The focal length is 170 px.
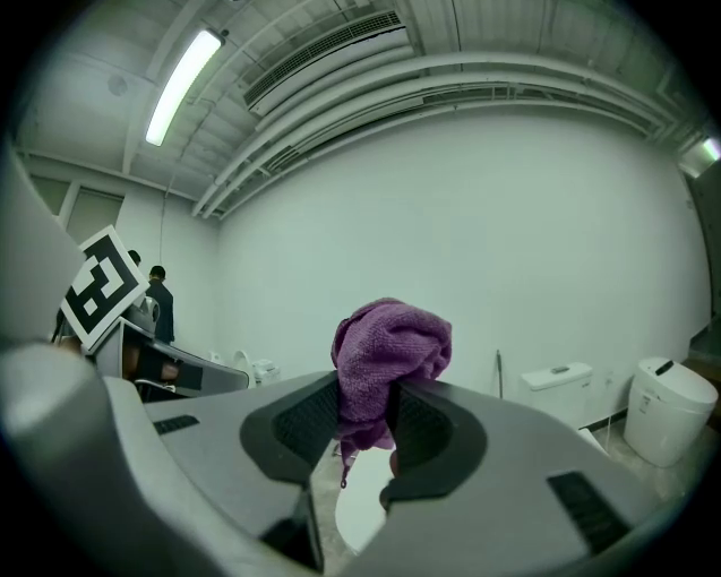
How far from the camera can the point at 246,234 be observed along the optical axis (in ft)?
6.333

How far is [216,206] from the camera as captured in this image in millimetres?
1926

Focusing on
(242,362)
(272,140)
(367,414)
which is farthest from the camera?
(272,140)

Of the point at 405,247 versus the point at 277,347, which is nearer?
the point at 405,247

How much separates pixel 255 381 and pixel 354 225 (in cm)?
132.8

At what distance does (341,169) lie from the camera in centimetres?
135.9

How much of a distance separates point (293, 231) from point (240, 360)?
1199 millimetres

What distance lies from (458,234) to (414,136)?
3.025 ft

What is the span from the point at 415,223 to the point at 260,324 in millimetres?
1756

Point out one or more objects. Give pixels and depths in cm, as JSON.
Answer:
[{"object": "cloth", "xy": [388, 344], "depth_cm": 9.5}]

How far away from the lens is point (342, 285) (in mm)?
1278

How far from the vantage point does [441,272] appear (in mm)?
987

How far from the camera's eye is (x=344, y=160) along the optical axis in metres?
1.350

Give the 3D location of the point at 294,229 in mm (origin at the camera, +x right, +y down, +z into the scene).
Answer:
(-626, -566, 1538)

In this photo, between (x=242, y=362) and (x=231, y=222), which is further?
(x=231, y=222)

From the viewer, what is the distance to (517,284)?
0.786m

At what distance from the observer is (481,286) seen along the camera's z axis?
34.69 inches

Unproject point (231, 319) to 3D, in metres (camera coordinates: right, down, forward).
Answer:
(-1.721, 0.414, 1.976)
